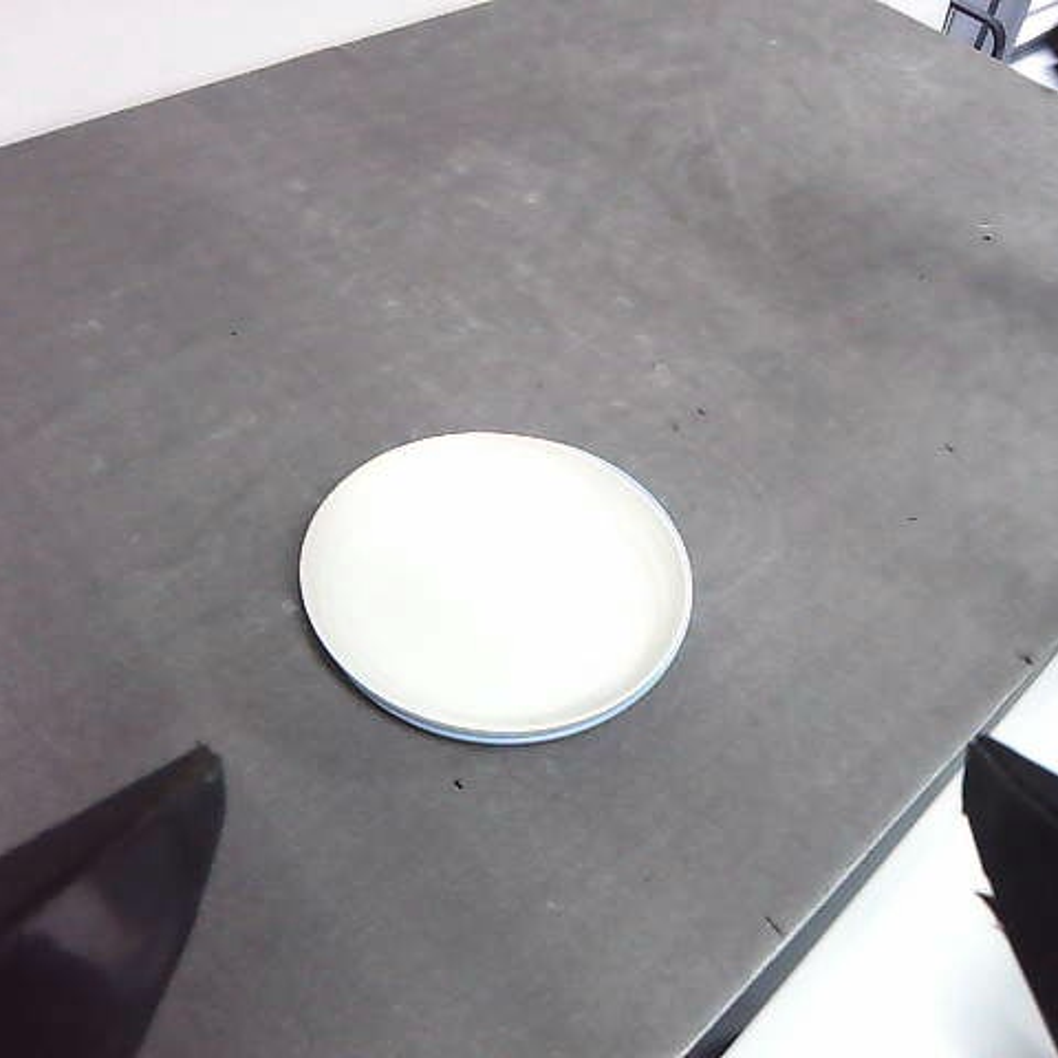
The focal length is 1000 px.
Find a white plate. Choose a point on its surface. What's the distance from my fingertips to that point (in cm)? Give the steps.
Where the fingertips would meet: at (606, 770), depth ≈ 12.3 cm
White plate: at (497, 583), depth ≈ 55.2 cm
Forward = object depth - fingertip depth = 55.2 - 12.3 = 42.9 cm
Right of the fingertips ≈ -5.7 cm
Down from the fingertips ≈ 0.0 cm
Distance = √(forward² + right² + down²) = √(42.9² + (-5.7)² + 0.0²) = 43.3 cm
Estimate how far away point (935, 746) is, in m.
0.520
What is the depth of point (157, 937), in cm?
10.7
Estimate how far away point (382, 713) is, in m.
0.500
